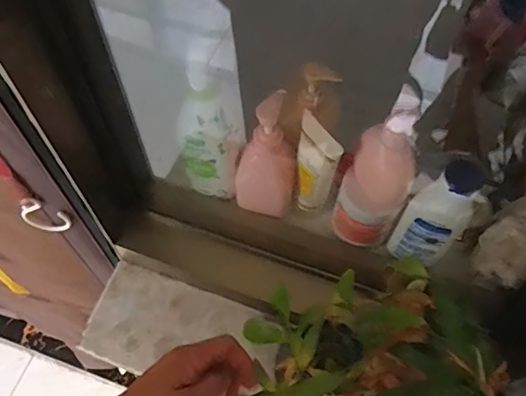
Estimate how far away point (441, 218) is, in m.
0.462
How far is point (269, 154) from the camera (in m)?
0.495
